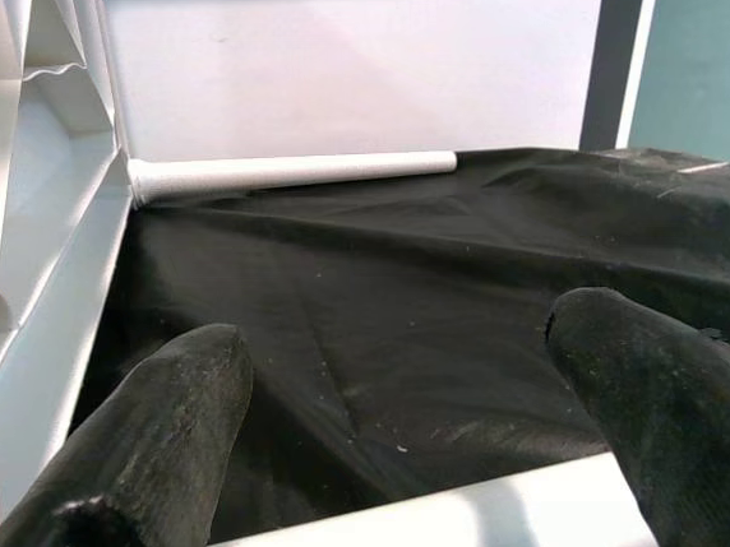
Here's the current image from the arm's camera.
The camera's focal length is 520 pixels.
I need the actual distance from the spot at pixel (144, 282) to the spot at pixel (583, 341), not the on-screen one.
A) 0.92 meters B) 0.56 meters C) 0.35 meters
C) 0.35 meters

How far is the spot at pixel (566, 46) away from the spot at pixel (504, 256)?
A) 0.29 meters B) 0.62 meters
B) 0.62 meters

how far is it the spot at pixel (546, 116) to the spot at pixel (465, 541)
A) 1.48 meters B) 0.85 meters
B) 0.85 meters

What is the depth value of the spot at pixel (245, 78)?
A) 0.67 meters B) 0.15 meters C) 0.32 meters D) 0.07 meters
A) 0.67 meters

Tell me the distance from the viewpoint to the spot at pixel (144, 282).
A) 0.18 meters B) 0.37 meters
B) 0.37 meters

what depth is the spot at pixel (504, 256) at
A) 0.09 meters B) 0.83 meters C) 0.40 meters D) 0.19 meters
C) 0.40 meters

